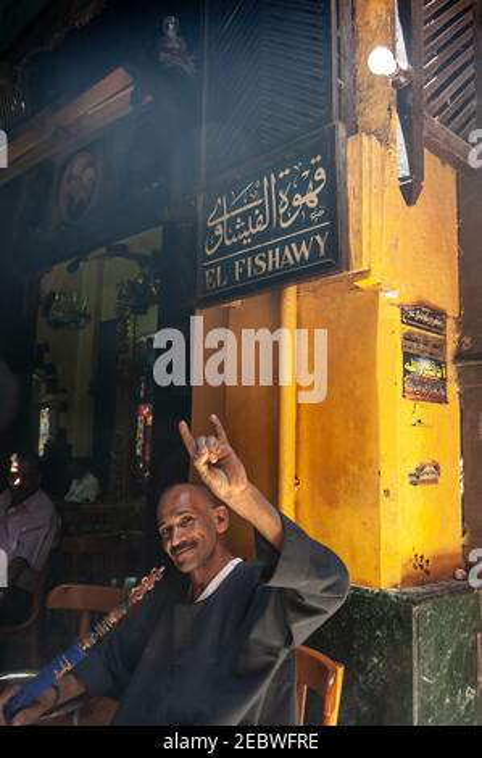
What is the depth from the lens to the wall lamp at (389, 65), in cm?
299.0
